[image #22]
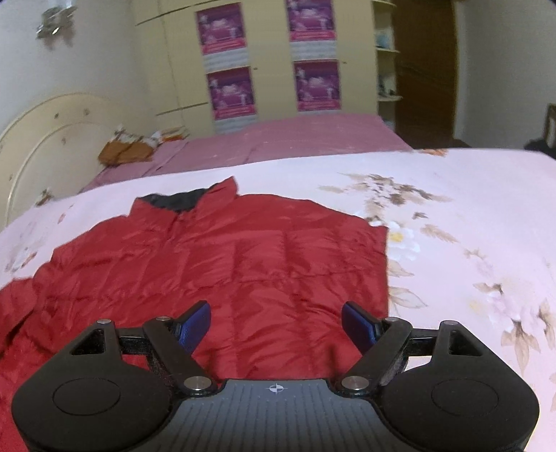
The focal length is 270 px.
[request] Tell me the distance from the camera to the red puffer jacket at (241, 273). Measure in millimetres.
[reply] 250 mm.
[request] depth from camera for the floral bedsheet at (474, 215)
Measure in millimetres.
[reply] 306 mm.
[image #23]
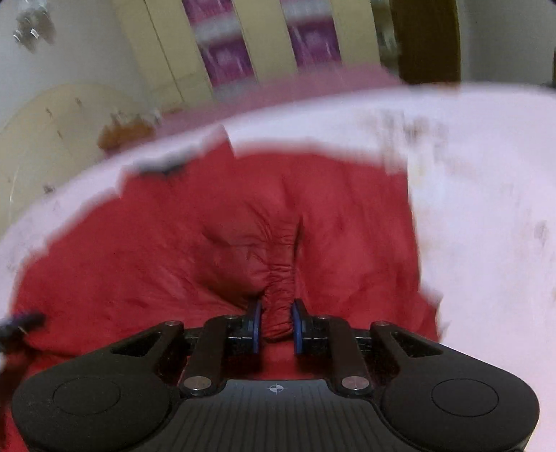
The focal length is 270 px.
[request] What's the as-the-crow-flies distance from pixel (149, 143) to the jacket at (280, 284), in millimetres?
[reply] 1663 mm.
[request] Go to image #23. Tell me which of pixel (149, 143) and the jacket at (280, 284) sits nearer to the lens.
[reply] The jacket at (280, 284).
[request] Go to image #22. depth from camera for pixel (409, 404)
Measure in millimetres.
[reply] 46 mm.
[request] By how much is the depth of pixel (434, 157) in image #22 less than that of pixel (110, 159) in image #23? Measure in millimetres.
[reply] 1004 mm.
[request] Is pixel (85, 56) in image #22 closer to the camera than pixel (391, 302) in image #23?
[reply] No.
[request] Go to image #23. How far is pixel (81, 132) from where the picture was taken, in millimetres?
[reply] 1234 mm.
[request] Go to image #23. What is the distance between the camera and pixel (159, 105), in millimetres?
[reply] 2121 mm.
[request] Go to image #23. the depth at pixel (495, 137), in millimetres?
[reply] 263 mm.
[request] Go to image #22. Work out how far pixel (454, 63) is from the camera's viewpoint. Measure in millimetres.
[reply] 2113 mm.
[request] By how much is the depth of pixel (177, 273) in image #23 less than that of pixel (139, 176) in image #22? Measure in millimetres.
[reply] 1172 mm.
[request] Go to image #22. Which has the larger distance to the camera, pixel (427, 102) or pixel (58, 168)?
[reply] Pixel (427, 102).
